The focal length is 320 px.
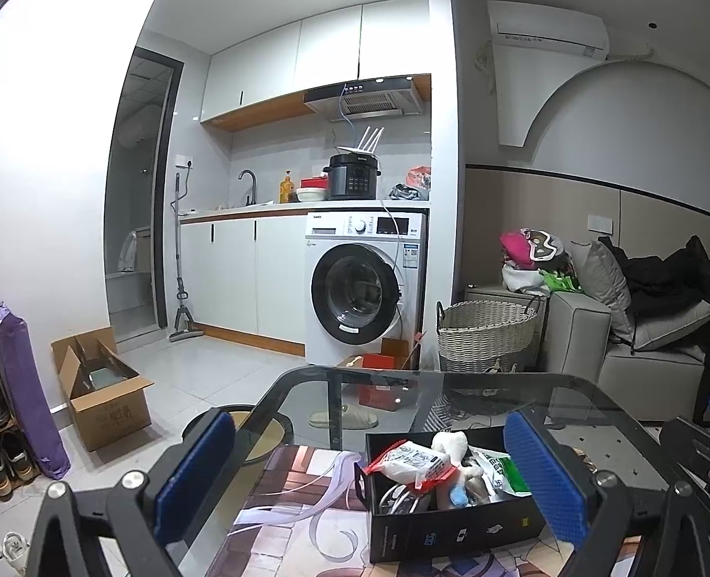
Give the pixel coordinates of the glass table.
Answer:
[478,388]

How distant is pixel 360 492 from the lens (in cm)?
28.6

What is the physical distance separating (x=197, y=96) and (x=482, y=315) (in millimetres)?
2568

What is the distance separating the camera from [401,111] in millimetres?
1890

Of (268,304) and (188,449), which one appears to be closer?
(188,449)

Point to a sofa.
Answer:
(651,356)

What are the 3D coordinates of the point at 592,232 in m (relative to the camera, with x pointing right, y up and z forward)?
(1.418, 0.375, 1.533)

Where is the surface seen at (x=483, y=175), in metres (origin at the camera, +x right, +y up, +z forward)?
(0.763, 0.699, 1.757)

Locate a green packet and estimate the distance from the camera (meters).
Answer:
[506,474], 0.244 meters

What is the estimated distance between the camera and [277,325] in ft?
6.14

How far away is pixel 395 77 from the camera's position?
1.54m

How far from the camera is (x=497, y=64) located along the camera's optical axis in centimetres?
155.6

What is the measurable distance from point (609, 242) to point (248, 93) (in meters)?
2.38

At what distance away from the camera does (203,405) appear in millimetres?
1224

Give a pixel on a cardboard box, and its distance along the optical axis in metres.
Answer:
(103, 388), 0.837 metres

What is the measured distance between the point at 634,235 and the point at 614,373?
1.07 m

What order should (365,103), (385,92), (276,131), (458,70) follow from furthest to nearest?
1. (276,131)
2. (365,103)
3. (385,92)
4. (458,70)

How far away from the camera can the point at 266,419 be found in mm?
473

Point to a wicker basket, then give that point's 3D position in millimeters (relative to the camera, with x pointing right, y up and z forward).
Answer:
(485,335), at (486, -170, 1118)

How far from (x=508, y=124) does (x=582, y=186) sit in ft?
1.92

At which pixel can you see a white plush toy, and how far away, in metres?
(450,444), 0.278 metres

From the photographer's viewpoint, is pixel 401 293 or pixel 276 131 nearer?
pixel 401 293

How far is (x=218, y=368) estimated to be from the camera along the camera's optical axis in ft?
5.35
